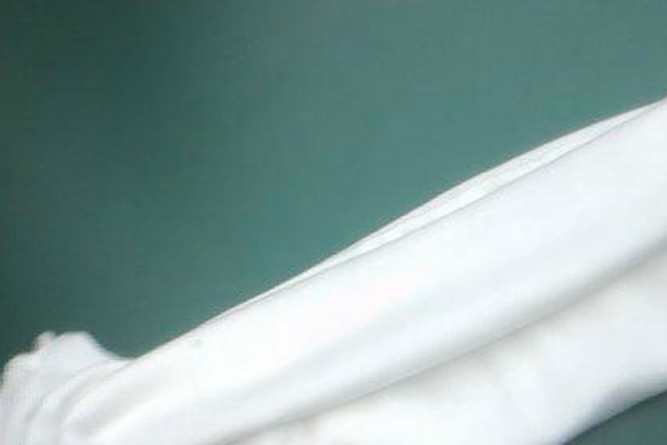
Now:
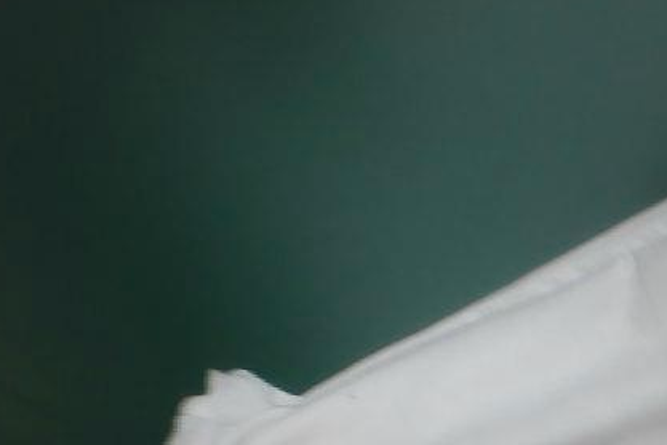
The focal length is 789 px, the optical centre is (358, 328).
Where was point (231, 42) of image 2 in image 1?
[104, 19]
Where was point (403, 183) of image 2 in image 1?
[275, 148]
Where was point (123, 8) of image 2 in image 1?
out of view
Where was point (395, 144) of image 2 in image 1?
[267, 115]
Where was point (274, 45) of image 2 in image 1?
[148, 24]
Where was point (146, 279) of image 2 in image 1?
[11, 233]
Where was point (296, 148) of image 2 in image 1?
[171, 114]
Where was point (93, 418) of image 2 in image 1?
out of view
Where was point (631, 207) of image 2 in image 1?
[477, 172]
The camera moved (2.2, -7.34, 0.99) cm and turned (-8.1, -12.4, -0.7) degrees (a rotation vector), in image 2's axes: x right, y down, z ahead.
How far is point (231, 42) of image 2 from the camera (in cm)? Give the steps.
Same point in image 1: (104, 19)
Lens distortion: small
Corrected for the turn = (104, 19) rotated by (8.1, 12.4, 0.7) degrees = (277, -103)
Shift in y = -103 - 42 = -145 px
Pixels from centre = -103 - 328 = -431 px
Depth = (focal length * move down - pixels from centre * move ahead) / shift = (789 * (-7.34) - (-431) * 0.99) / (-145) = (-5791.26 - (-426.69)) / (-145) = -5364.57 / (-145) = 37.0 cm
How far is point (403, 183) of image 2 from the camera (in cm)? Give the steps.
Same point in image 1: (275, 148)
Lens distortion: small
Corrected for the turn = (275, 148) rotated by (8.1, 12.4, 0.7) degrees = (450, 25)
Shift in y = 25 - 183 = -158 px
Pixels from centre = 25 - 328 = -303 px
Depth = (focal length * move down - pixels from centre * move ahead) / shift = (789 * (-7.34) - (-303) * 0.99) / (-158) = (-5791.26 - (-299.97)) / (-158) = -5491.29 / (-158) = 34.8 cm
